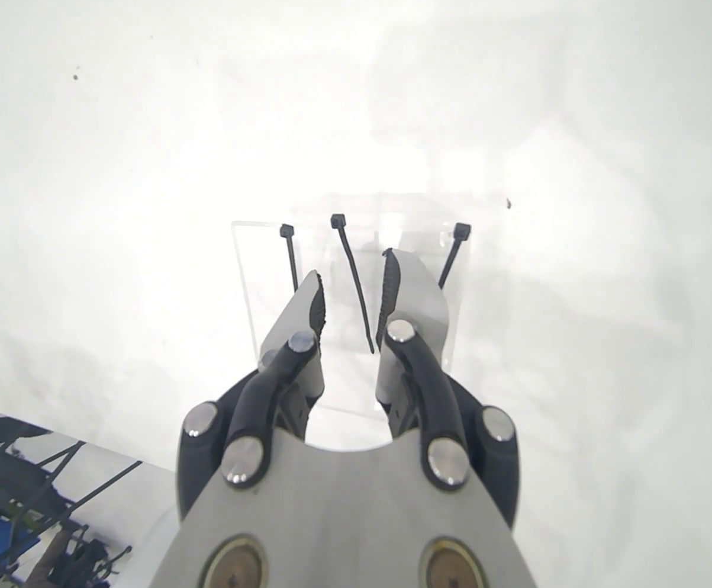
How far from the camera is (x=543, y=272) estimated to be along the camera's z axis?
0.124m

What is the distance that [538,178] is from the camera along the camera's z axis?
10.8cm

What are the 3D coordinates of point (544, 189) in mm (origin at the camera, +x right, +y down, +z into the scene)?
(78, -43, 109)

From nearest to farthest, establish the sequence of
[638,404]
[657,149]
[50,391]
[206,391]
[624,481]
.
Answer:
[657,149] < [638,404] < [624,481] < [206,391] < [50,391]

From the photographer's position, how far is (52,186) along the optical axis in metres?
0.178

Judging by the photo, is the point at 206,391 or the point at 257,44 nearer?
the point at 257,44

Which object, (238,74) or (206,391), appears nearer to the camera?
(238,74)

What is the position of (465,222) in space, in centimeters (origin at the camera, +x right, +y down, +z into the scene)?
(5.1, -3.3, 12.2)

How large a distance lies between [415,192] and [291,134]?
6.6 centimetres

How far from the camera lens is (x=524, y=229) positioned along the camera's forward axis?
117mm

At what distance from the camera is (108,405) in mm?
291

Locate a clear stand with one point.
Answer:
(259,257)

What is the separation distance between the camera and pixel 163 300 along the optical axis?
0.656 ft

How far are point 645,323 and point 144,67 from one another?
0.270 metres

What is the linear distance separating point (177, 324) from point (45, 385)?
26.4 centimetres

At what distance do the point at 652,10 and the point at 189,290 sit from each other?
0.837 ft

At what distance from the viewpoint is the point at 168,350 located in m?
0.225

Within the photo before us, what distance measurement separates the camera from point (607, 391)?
14.1cm
